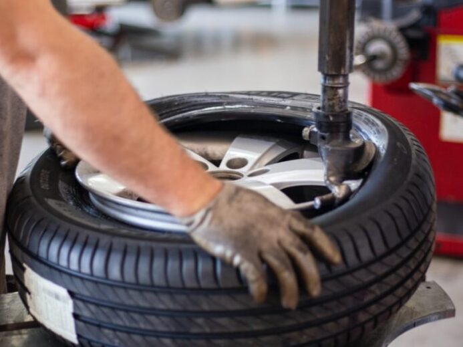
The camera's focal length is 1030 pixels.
How far into the scene is the gray work glove @ column 262, row 241, counting from the camera? I need it in feet. Answer in JSON.
Answer:
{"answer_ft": 4}
Which one is closer to the lens, the wheel spoke @ column 256, row 152 or the barcode sticker @ column 50, row 305, in this image? Answer in JSON.
Answer:
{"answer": "barcode sticker"}
The silver alloy wheel @ column 222, row 164 — depth? I need it in feet. Answer in JSON.
Answer:
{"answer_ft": 6}
